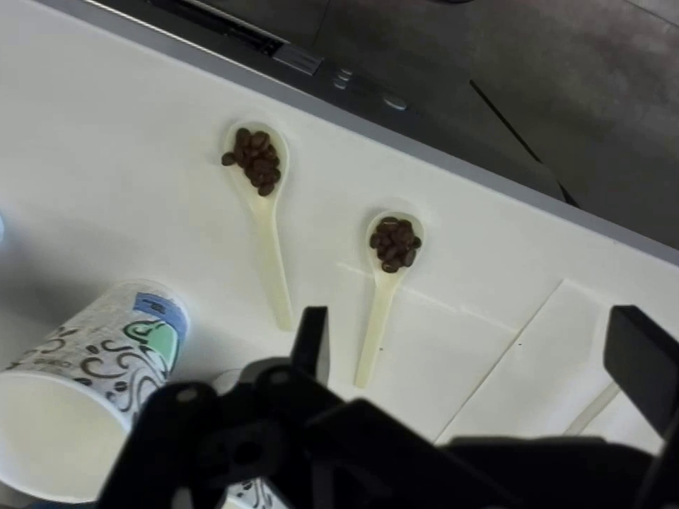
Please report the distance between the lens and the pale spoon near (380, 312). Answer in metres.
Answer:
0.349 metres
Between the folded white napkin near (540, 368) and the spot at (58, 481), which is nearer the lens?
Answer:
the spot at (58, 481)
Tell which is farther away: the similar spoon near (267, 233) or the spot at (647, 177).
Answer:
the spot at (647, 177)
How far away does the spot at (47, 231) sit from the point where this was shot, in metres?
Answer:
0.346 metres
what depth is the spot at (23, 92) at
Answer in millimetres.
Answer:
306 millimetres
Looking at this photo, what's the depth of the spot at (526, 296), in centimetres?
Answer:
33.3 centimetres
